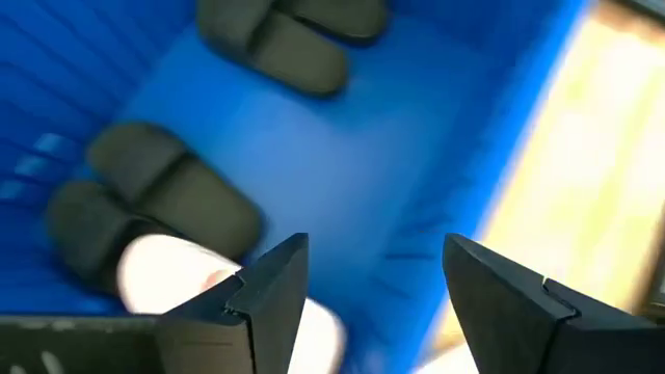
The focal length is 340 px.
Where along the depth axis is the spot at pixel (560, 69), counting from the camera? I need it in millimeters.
497 mm
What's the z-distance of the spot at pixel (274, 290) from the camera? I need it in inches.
2.7 in
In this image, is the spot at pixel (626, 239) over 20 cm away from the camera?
yes
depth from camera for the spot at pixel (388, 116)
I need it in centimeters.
46.3 cm
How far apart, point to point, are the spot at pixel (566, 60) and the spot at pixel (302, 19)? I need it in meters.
0.397 m
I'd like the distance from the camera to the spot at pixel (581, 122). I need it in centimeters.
48.2 cm
